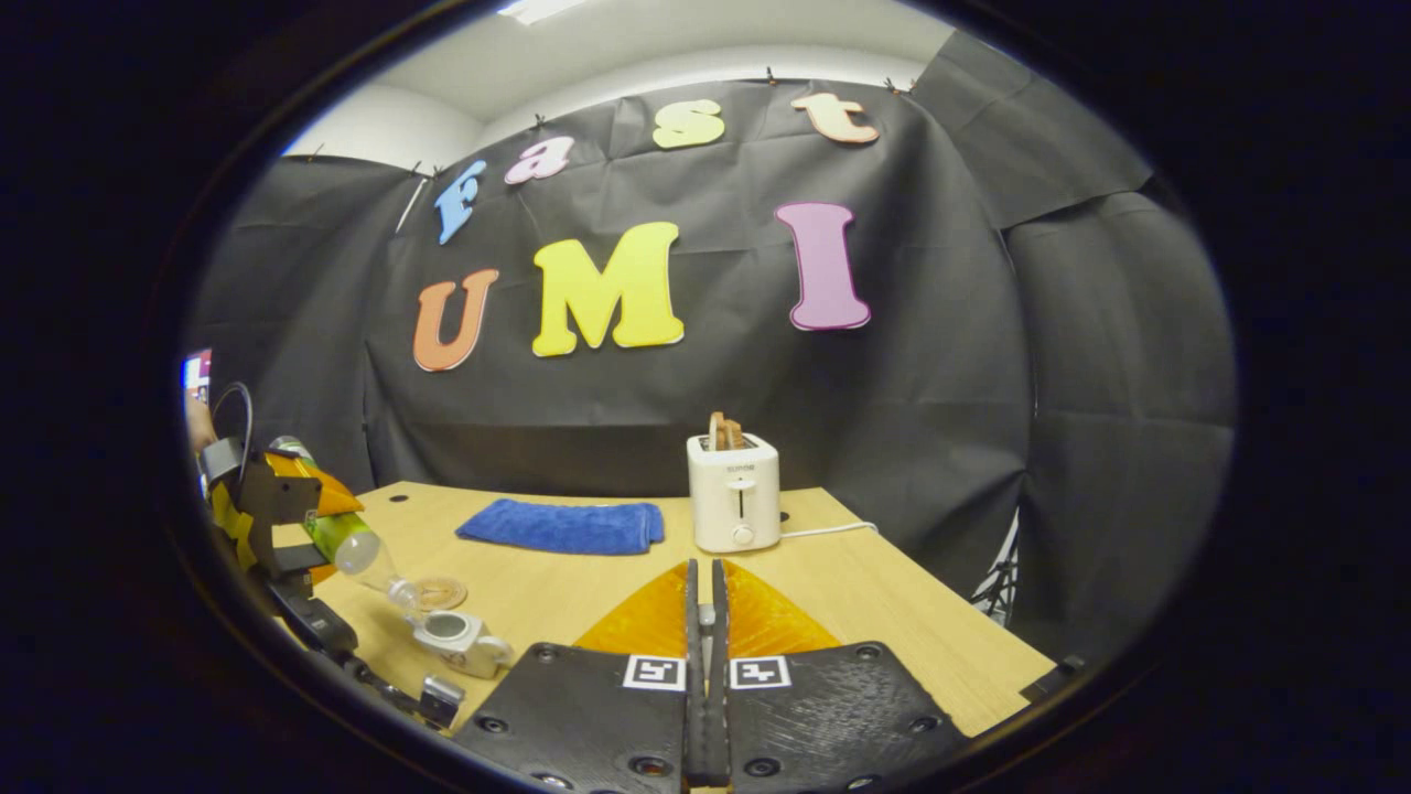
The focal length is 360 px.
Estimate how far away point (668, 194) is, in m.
0.686
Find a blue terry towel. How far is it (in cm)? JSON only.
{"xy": [620, 527], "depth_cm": 59.2}
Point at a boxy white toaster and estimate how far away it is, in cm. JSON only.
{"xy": [732, 472], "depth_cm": 49.1}
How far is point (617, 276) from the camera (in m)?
0.725
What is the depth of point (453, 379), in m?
0.817
